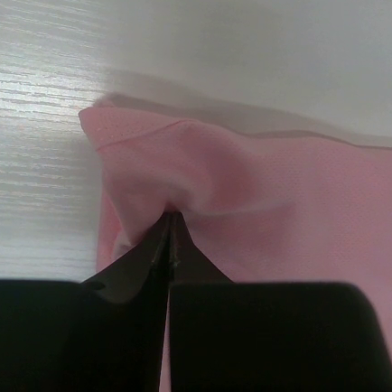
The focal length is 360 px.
(1) How much lateral travel brings the tool tip in line with the pink cloth at [302, 193] (cm)? No need to be exact. Leave out the unit. Count right as positive.
Solution: +5
